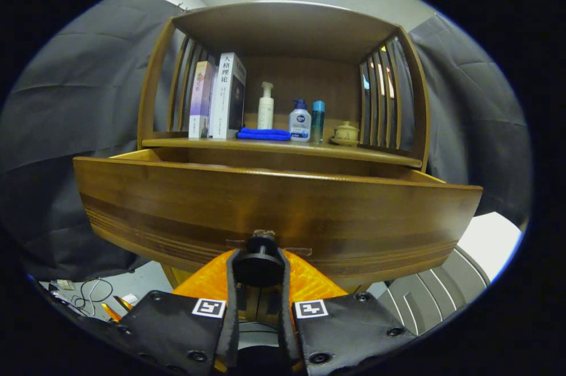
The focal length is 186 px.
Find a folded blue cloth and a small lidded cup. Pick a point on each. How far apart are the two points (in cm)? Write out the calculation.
Folded blue cloth: at (264, 135), depth ≈ 44.9 cm
Small lidded cup: at (345, 133), depth ≈ 48.2 cm
Offset in the image plane ≈ 23.7 cm
Depth offset = 48.2 - 44.9 = 3.3 cm
Distance = √(offset in the image plane² + depth offset²) = √(23.7² + 3.3²) = 23.9 cm
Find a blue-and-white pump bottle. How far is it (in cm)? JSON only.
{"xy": [300, 121], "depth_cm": 47.8}
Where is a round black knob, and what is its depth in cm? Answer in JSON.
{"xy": [259, 264], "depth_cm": 10.4}
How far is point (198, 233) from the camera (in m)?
0.143
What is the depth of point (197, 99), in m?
0.397
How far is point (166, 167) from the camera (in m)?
0.130
